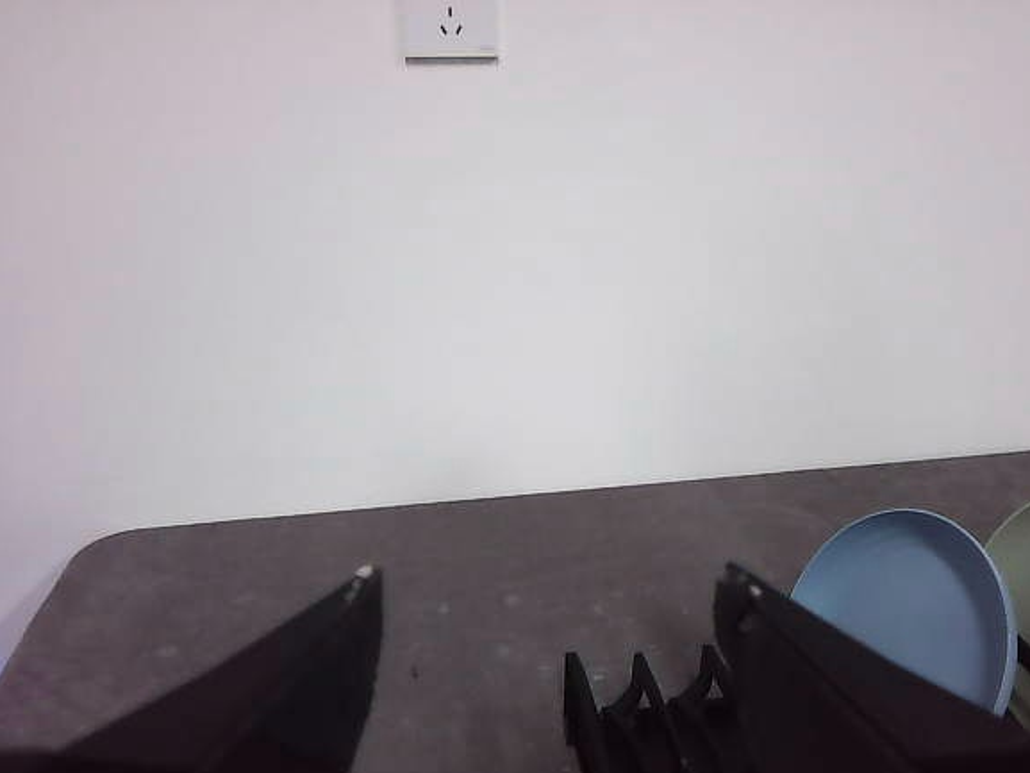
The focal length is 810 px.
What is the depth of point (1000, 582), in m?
0.51
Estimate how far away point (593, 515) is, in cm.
90.7
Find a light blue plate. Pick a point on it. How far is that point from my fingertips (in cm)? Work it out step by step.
Where the fingertips would meet: pixel (550, 593), depth ≈ 13.3 cm
Light blue plate: pixel (900, 579), depth ≈ 59.3 cm
Ahead = object depth - fingertip depth = 59.3 - 13.3 = 46.0 cm
Right of the fingertips ≈ 25.5 cm
Down from the fingertips ≈ 8.2 cm
Total distance = sqrt(ahead^2 + right^2 + down^2) = sqrt(46.0^2 + 25.5^2 + 8.2^2) = 53.2 cm
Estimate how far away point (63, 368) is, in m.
0.80
